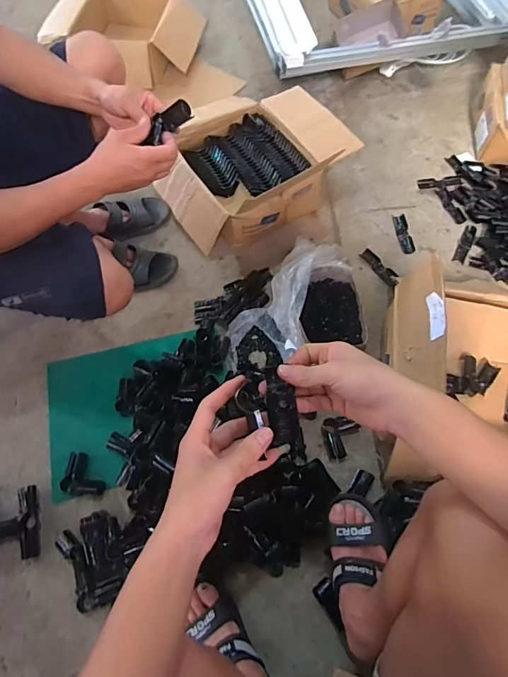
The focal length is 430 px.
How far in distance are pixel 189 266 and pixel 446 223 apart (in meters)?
0.701

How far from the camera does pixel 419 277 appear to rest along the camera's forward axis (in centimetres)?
84.8

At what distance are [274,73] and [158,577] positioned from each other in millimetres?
1581

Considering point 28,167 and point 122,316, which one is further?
point 122,316

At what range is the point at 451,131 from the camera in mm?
1310

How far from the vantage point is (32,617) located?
30.12 inches

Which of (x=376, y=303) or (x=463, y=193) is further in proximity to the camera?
(x=463, y=193)

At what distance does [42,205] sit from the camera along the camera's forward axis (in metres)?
0.645

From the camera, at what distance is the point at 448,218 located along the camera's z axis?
1.166 metres

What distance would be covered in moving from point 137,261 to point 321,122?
0.612 m

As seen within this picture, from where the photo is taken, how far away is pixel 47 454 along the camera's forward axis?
0.893 m

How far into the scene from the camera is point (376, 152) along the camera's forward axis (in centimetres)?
129.0

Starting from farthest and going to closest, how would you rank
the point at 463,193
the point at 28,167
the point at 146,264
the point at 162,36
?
the point at 162,36, the point at 463,193, the point at 146,264, the point at 28,167

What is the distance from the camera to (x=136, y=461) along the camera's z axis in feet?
2.607

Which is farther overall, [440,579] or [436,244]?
[436,244]

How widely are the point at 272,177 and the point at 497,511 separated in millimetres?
941

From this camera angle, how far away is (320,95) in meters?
1.380

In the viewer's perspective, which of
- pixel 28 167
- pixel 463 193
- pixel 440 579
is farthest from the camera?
pixel 463 193

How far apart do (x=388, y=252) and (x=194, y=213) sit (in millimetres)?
514

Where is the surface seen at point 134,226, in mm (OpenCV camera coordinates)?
(-324, -305, 1158)

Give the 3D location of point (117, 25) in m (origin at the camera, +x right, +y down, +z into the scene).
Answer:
(-0.498, -1.139, 1.550)

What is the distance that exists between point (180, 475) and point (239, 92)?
1389mm

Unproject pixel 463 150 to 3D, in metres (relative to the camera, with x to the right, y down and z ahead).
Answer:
(0.616, -0.554, 1.255)
